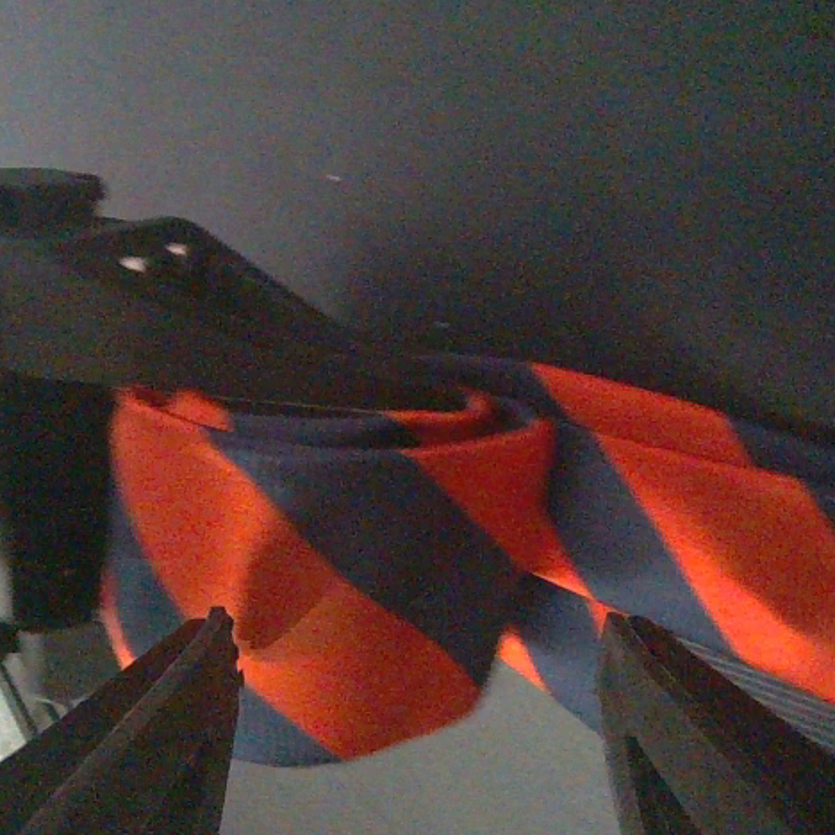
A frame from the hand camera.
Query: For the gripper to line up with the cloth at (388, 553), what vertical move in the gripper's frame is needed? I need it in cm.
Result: 1.0 cm up.
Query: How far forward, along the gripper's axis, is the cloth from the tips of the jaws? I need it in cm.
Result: 0.9 cm.
